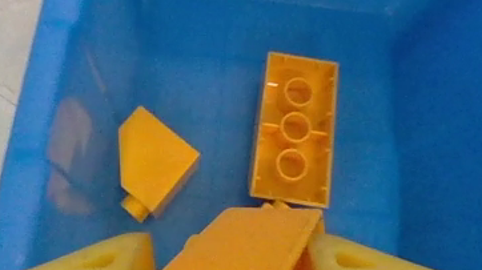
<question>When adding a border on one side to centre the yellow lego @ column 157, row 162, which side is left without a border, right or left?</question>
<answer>right</answer>
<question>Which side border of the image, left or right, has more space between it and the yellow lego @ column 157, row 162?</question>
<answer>right</answer>
